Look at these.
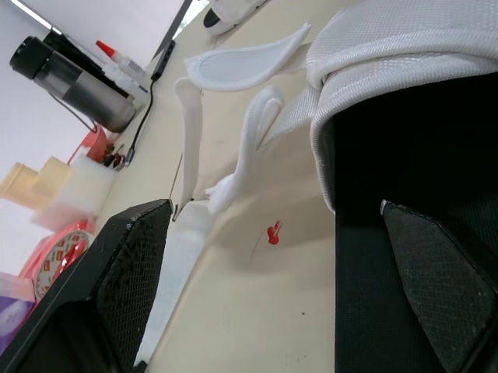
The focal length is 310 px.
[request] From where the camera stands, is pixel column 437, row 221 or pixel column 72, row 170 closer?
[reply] Pixel column 437, row 221
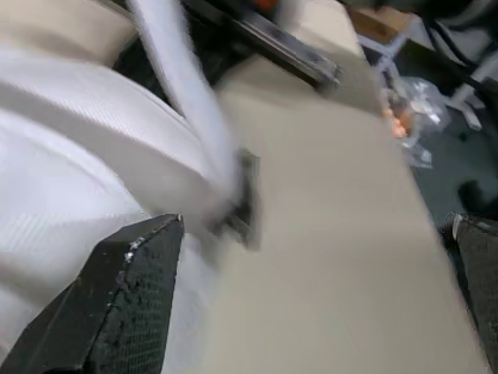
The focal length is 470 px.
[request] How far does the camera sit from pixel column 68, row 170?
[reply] 103 mm
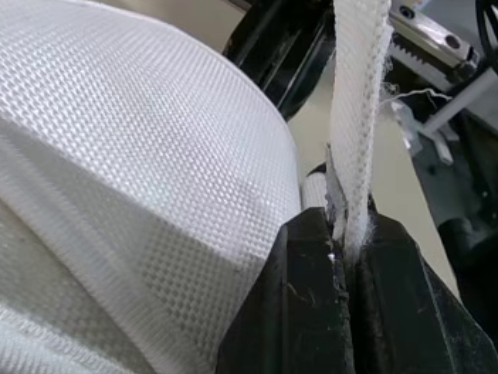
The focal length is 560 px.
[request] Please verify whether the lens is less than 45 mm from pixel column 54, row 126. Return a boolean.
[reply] False
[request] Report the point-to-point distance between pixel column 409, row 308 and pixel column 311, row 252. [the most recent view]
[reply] 15 mm
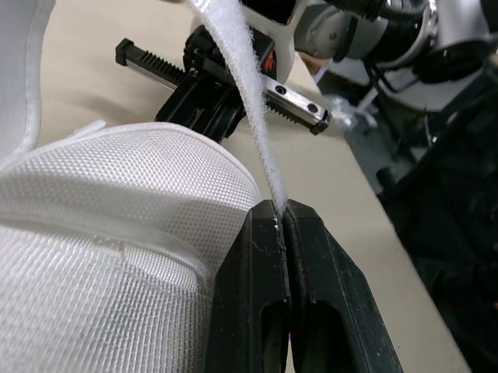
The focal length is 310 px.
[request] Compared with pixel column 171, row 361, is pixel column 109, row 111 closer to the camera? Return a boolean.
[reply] False
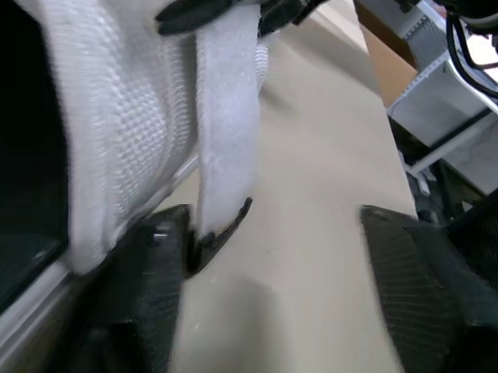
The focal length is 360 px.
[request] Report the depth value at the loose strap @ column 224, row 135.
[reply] 81 mm
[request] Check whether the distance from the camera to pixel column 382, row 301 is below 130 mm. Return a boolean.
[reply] True
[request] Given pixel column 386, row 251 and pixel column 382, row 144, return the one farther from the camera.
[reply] Pixel column 382, row 144
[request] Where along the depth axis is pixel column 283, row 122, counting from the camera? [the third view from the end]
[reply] 153 mm
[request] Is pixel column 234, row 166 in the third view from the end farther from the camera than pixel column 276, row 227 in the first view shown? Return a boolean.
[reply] False
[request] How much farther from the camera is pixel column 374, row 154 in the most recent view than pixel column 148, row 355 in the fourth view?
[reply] 153 mm
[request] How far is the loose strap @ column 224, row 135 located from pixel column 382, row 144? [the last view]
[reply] 179 mm
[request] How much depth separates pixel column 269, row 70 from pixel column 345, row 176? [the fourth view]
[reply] 83 mm
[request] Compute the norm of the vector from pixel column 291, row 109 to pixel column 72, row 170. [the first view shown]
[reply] 412 mm
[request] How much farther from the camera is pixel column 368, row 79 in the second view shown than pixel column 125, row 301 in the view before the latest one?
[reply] 281 mm
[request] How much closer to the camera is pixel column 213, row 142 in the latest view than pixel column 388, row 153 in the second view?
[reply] 216 mm
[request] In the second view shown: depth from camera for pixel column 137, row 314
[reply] 74 mm
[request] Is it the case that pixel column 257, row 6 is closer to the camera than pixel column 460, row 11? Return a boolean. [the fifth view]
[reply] True
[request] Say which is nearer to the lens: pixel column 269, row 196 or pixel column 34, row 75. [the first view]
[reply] Pixel column 269, row 196
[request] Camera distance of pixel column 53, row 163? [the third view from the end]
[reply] 96 mm
